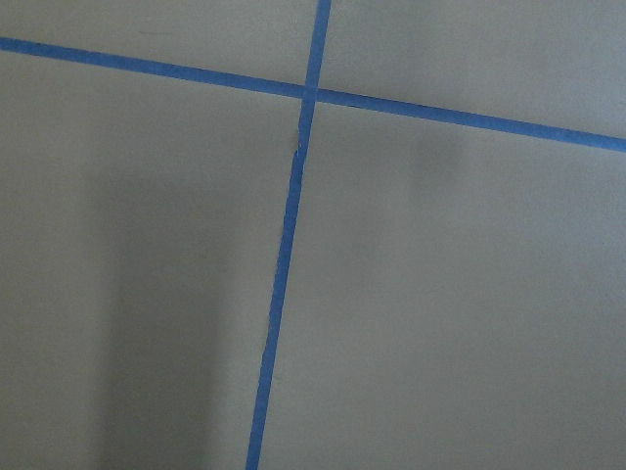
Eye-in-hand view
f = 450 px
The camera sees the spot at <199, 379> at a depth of 14.0in.
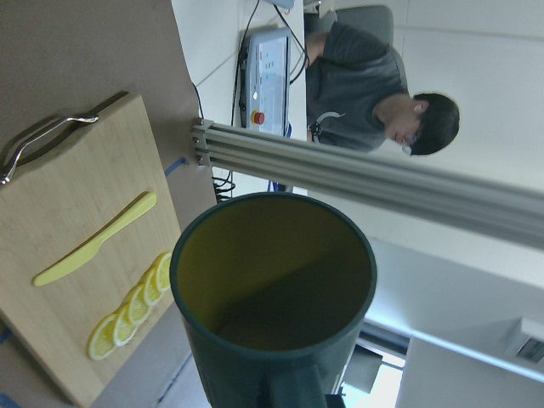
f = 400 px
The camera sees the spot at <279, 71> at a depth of 37.6in.
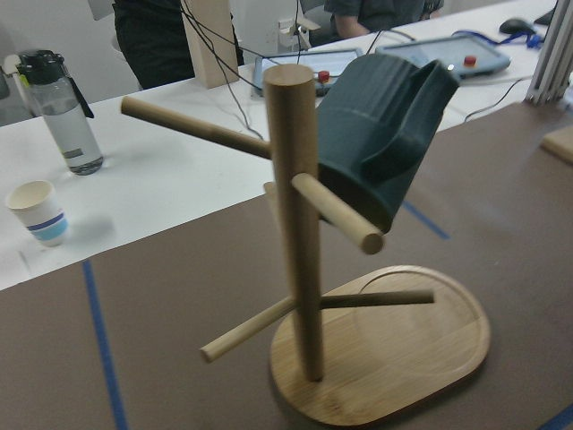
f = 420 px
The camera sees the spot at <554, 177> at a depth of 22.7in.
